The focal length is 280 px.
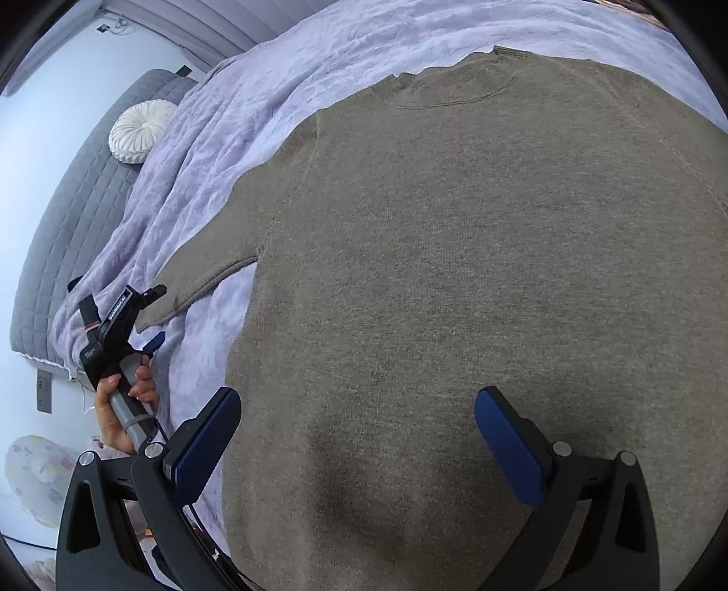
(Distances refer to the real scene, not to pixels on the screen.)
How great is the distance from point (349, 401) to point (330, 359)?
31mm

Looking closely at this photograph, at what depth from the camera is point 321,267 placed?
21.0cm

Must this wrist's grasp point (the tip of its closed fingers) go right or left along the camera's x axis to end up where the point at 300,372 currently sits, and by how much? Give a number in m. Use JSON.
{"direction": "left", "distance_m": 0.039}

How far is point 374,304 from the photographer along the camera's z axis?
0.17 m

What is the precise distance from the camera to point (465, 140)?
0.18 metres

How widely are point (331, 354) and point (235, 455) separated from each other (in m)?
0.14

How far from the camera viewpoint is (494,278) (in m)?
0.14

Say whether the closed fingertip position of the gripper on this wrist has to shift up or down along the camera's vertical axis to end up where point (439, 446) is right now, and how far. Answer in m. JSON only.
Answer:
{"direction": "down", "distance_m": 0.031}

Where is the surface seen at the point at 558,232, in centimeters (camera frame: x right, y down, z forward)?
(11.2, -4.4, 12.1)

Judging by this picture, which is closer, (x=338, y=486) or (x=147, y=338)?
(x=338, y=486)

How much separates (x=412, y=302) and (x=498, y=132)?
0.499 ft

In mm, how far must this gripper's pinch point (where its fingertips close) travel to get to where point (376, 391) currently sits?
27

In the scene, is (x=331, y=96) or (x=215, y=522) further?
(x=331, y=96)

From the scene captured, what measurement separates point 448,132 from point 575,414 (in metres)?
0.22

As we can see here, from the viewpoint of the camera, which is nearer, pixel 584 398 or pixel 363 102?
pixel 584 398

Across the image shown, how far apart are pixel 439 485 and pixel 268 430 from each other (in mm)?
129

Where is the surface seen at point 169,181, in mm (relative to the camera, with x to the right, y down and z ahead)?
(-536, -374, 614)

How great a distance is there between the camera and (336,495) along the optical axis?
0.468 ft

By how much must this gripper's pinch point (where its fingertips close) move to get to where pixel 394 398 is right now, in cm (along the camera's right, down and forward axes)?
(2.0, 1.1, 1.7)

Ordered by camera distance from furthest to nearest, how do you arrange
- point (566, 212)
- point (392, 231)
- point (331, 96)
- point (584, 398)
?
point (331, 96) > point (392, 231) > point (566, 212) > point (584, 398)

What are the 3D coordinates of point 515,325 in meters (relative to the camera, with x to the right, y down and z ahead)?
(0.079, 0.007, 0.122)

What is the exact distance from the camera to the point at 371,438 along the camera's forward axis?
14.4 cm

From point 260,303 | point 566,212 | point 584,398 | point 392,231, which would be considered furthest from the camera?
point 260,303

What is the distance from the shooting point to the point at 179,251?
1.365ft

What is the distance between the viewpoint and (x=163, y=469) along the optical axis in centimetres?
5.8

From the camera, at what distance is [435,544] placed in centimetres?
10.3

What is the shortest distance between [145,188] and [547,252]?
1009 mm
